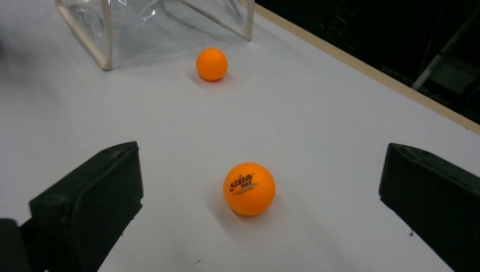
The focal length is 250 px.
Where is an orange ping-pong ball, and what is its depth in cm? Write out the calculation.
Position in the image: (249, 184)
Endpoints: (249, 162), (249, 215)
Apparent size = 215 - 162 = 53 px
True size: about 3.8 cm
Distance = focal length * true size / apparent size = 250 * 3.8 / 53 = 17.9 cm
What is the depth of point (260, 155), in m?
0.242
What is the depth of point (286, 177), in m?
0.229
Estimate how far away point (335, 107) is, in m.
0.324
